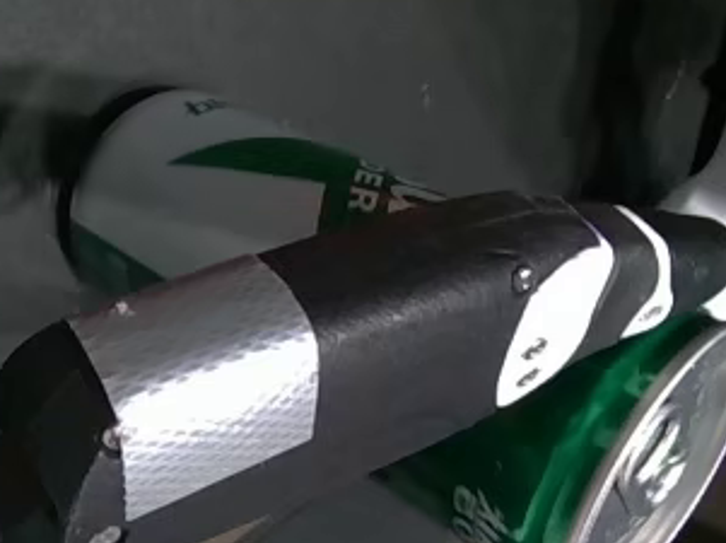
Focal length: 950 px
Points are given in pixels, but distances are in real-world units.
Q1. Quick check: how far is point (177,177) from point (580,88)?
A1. Just about 0.236 m.

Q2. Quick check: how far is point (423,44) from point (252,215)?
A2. Just about 0.130 m.

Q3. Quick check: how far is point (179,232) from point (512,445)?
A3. Just about 0.081 m.

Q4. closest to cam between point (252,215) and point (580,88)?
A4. The nearer one is point (252,215).

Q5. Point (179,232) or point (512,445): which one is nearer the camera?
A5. The nearer one is point (512,445).

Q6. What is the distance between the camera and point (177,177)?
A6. Close to 0.191 m.

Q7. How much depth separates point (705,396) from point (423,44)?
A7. Point (423,44) is farther by 0.136 m.

